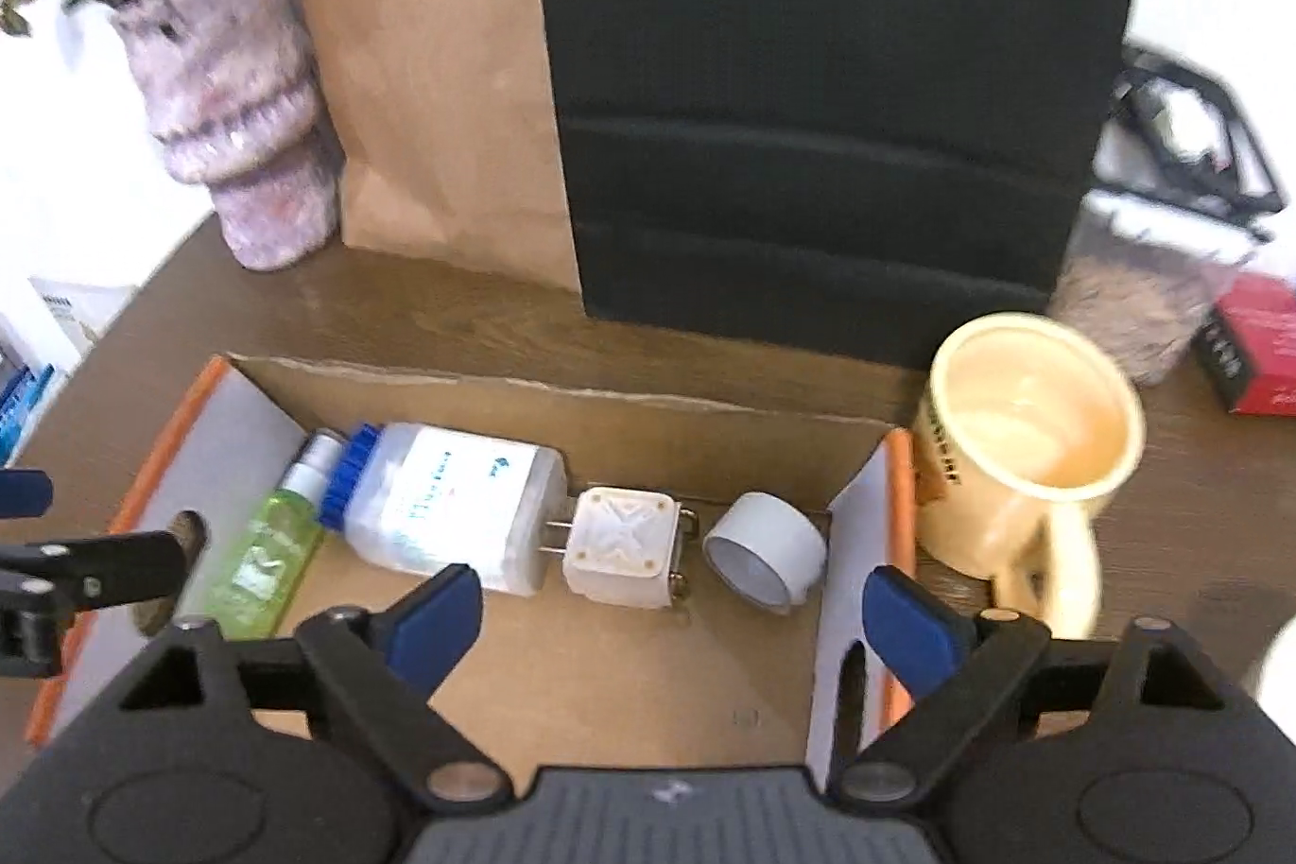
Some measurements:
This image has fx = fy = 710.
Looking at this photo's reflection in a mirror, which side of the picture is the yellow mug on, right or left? left
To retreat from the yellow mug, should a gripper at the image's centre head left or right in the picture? left
